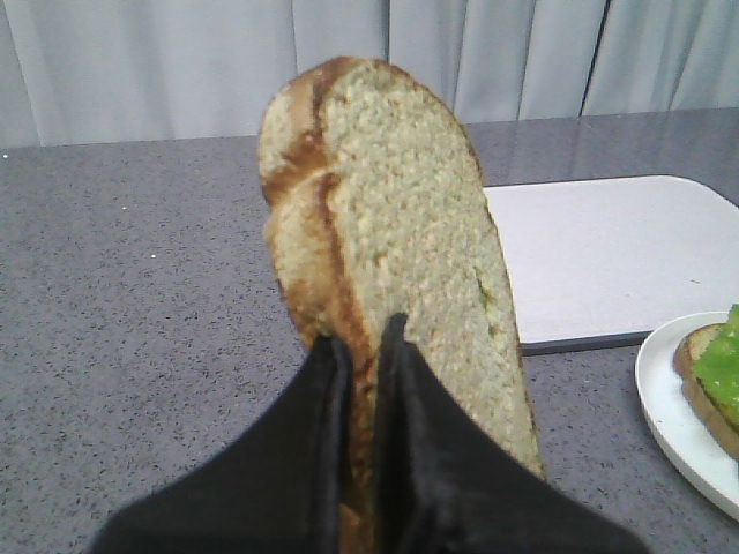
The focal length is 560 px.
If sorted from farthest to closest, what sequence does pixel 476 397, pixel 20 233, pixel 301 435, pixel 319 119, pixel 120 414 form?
pixel 20 233
pixel 120 414
pixel 476 397
pixel 319 119
pixel 301 435

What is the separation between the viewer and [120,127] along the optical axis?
69.8 cm

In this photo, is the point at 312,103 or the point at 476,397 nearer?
the point at 312,103

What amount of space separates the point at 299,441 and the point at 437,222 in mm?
89

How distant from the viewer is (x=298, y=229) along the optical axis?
11.7 centimetres

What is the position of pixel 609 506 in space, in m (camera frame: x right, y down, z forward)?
(0.124, 0.132, 0.296)

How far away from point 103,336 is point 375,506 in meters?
0.35

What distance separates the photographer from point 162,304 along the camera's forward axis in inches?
16.98

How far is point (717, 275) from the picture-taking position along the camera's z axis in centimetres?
46.2

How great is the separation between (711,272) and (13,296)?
21.77 inches

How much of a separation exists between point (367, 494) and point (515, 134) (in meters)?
0.69

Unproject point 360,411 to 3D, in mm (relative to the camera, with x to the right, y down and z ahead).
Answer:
(-2, 31, 110)

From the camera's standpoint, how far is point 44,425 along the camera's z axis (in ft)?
1.10

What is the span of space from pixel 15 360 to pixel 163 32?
1.381 feet

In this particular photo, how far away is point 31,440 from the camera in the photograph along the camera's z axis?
12.80 inches

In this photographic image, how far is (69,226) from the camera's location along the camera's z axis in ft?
1.73

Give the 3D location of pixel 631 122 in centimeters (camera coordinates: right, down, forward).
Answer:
(35.7, -17.6, 78.1)

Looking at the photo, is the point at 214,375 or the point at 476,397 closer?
the point at 476,397

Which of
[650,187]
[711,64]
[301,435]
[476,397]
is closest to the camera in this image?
[301,435]

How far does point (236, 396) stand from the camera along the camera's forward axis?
13.96 inches

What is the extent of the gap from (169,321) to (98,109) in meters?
0.39

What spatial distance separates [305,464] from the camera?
7.1cm
